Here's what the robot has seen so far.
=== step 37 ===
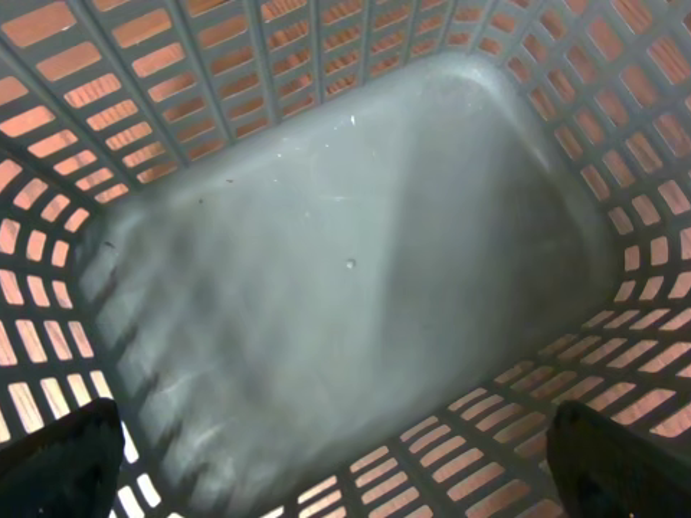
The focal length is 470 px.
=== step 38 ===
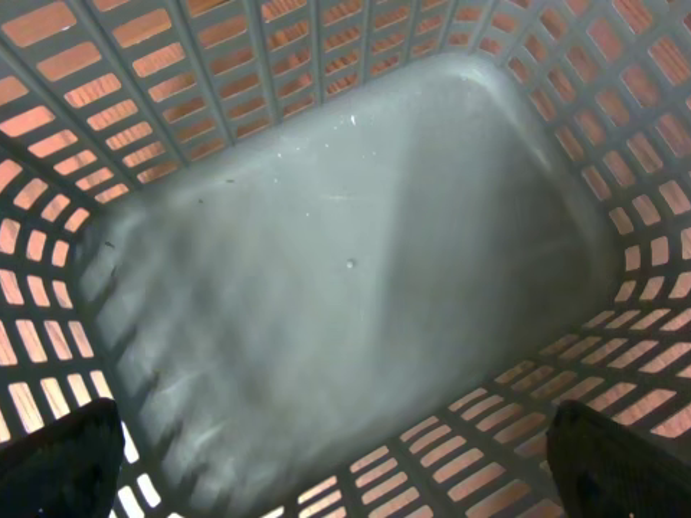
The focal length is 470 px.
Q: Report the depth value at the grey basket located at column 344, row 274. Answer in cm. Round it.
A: About 33 centimeters from the camera.
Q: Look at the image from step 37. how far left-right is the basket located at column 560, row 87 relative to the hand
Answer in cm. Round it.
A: Roughly 16 centimeters right for the basket located at column 560, row 87.
